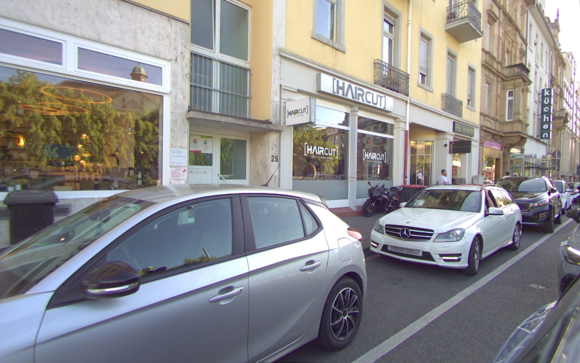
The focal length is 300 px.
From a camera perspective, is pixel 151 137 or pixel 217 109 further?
pixel 217 109

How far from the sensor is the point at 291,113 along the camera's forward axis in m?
7.81

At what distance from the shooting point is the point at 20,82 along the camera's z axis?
7524 millimetres

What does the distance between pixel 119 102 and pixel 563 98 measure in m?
52.3

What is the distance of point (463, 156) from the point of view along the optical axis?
58.7 feet

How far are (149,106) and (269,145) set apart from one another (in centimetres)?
304

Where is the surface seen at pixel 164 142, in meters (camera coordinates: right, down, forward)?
(-2.44, -0.68, 6.00)

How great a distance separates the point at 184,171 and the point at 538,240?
28.3 ft

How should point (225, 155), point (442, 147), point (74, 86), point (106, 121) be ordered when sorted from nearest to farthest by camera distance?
point (74, 86), point (225, 155), point (106, 121), point (442, 147)

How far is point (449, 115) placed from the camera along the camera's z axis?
15.0 m

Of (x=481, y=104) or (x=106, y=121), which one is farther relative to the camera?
(x=481, y=104)

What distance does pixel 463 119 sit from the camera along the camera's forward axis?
636 inches

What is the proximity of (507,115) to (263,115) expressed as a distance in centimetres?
2106

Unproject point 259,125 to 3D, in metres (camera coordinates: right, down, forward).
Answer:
(-0.64, -1.23, 7.32)

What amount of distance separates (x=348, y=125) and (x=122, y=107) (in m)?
7.29

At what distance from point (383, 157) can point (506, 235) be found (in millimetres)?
5892

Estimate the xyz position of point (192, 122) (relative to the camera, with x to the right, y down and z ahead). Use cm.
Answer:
(-221, -126, 707)

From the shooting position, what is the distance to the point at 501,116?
21.1 m

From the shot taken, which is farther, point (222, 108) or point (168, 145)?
point (222, 108)

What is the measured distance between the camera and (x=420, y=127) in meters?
15.3

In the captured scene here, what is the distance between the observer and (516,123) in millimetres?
20675

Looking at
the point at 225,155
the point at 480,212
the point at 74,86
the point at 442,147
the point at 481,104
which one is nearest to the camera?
the point at 480,212

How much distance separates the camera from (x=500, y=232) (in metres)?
5.69
